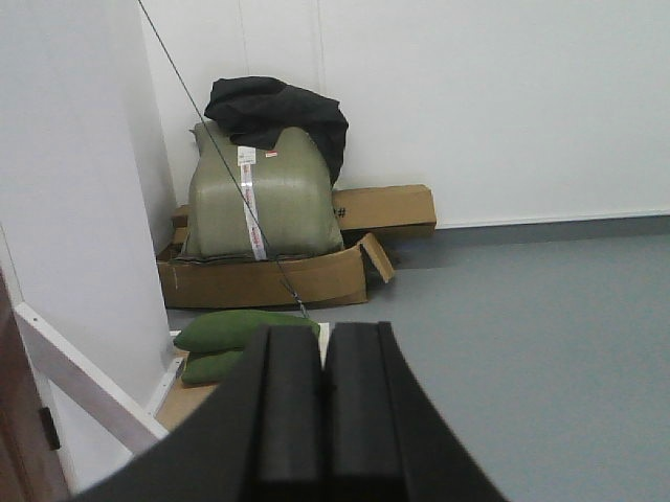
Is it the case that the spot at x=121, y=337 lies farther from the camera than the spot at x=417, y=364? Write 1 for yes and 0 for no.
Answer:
0
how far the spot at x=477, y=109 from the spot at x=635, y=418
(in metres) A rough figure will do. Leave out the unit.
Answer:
1.4
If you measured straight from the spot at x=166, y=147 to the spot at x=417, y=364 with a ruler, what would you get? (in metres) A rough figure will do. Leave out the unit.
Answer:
1.6
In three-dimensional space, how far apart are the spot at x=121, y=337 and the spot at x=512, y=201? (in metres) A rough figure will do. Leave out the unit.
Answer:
1.9
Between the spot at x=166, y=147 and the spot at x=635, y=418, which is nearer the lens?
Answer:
spot at x=635, y=418
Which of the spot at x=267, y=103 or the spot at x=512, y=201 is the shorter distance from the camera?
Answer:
spot at x=267, y=103
